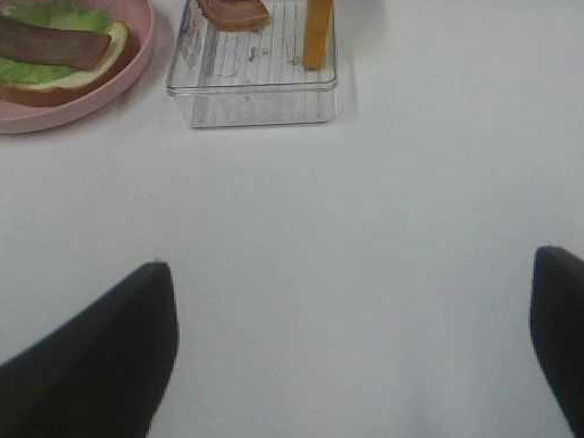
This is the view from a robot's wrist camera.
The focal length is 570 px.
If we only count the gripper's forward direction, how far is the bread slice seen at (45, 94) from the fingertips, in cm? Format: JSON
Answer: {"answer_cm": 36.0}
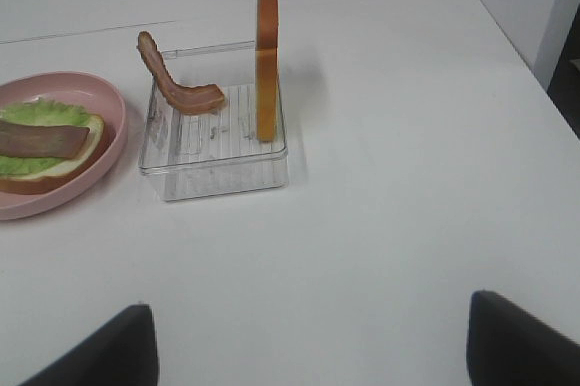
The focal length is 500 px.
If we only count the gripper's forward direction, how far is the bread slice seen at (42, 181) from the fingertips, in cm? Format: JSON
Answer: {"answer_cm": 35.5}
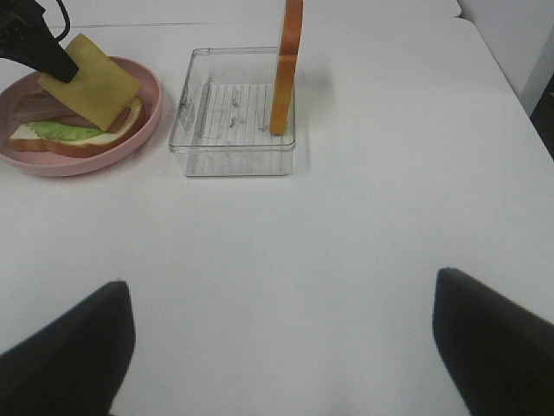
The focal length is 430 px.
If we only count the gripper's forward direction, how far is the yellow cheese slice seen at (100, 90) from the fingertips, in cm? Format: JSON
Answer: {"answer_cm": 39.8}
